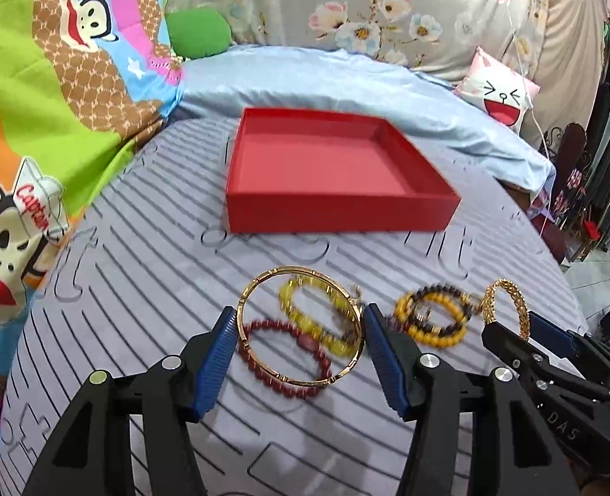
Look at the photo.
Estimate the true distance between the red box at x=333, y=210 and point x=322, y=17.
The distance from the red box at x=333, y=210 to point x=322, y=17 is 47.9 inches.
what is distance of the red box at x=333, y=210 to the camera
The range from the camera to the red box at x=333, y=210 is 9.4 inches.
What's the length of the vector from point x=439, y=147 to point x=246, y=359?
The distance of point x=439, y=147 from point x=246, y=359 is about 21.2 inches.
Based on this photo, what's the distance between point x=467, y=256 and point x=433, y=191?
The 3D distance between point x=467, y=256 and point x=433, y=191 comes to 3.5 inches.
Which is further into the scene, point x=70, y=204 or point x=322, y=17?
Between point x=70, y=204 and point x=322, y=17, the greater distance from the camera belongs to point x=322, y=17.
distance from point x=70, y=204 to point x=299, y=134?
Measured point to point, point x=70, y=204 and point x=299, y=134 are 14.9 inches apart.
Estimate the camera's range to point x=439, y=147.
The distance from the camera to point x=439, y=147 is 19.2 inches.
